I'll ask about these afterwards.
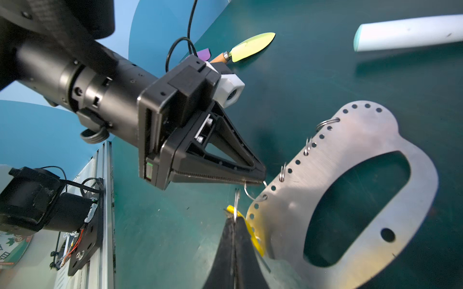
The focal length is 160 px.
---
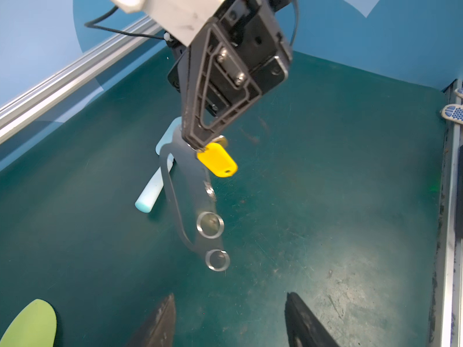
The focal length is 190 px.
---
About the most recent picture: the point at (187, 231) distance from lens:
30.1 centimetres
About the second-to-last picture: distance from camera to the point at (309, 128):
18.4 centimetres
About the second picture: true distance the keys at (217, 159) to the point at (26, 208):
39.8 centimetres
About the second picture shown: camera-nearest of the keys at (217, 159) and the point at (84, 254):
the keys at (217, 159)
